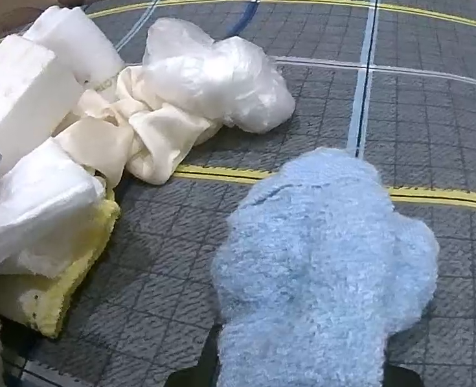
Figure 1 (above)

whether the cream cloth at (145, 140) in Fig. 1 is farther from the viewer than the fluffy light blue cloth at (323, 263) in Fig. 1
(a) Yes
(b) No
a
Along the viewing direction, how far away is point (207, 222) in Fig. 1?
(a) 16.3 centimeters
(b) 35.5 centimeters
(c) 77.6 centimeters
a
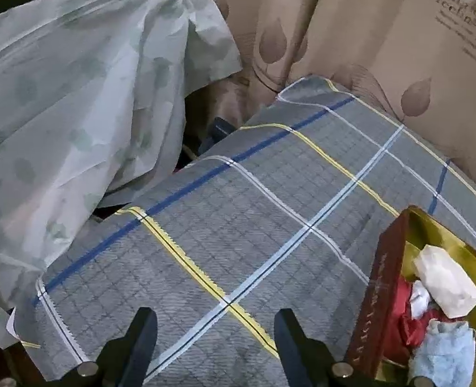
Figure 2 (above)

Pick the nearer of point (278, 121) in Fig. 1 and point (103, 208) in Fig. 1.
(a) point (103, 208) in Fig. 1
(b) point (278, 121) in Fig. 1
a
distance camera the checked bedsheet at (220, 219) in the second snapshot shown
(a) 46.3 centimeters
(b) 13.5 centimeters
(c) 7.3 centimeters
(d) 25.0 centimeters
d
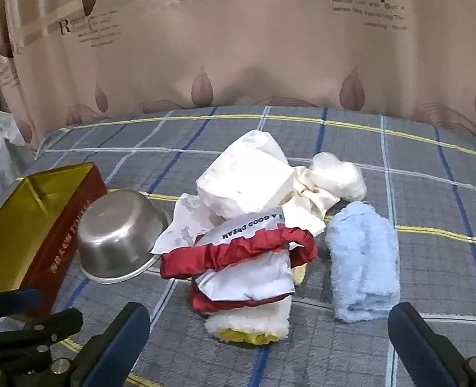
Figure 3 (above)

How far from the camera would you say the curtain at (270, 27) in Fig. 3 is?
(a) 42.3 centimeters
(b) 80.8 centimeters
a
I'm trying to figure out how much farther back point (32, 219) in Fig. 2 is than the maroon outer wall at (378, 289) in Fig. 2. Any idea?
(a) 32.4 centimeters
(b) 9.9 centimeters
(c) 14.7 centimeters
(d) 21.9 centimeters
a
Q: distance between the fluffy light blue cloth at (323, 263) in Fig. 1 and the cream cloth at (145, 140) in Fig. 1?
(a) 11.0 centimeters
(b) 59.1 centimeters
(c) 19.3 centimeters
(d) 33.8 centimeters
a
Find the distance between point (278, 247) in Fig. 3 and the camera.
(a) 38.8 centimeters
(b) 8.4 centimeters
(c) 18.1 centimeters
c
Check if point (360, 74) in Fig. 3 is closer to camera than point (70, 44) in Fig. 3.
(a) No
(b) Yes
b
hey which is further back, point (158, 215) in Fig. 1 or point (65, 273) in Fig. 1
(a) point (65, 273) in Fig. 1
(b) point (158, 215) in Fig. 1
b
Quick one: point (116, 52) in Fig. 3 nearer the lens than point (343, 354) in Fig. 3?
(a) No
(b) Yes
a
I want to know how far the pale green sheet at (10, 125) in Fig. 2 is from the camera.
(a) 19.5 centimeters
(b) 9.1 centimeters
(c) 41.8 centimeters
c
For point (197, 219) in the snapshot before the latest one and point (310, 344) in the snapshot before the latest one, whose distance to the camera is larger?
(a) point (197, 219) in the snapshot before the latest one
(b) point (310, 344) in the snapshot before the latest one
a
